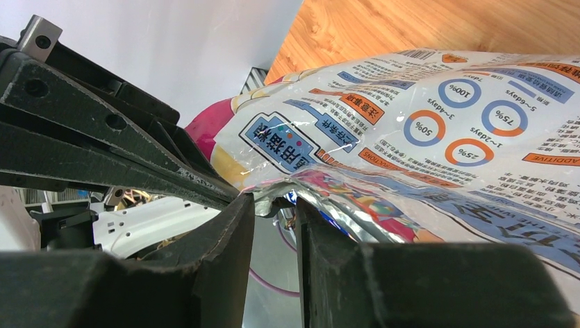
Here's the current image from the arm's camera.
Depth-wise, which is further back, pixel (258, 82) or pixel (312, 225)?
Pixel (258, 82)

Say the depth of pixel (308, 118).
About 0.208m

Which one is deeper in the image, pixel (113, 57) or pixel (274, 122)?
Pixel (113, 57)

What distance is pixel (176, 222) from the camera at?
About 0.417m

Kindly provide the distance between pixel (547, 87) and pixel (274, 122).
About 0.169m

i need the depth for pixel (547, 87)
About 0.180m

